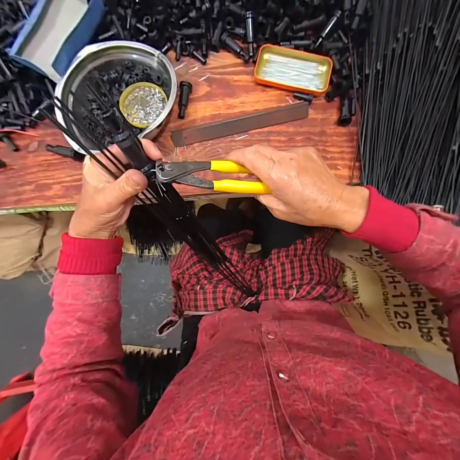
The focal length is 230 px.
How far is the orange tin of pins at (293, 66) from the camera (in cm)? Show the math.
Edges: (256, 61), (330, 78)
Real span ≈ 14.9 cm
Span in pixels = √((330 - 256)² + (78 - 61)²) = 76 px
Depth = focal length · real span / span in pixels = 230 · 14.9 / 76 = 45.1 cm
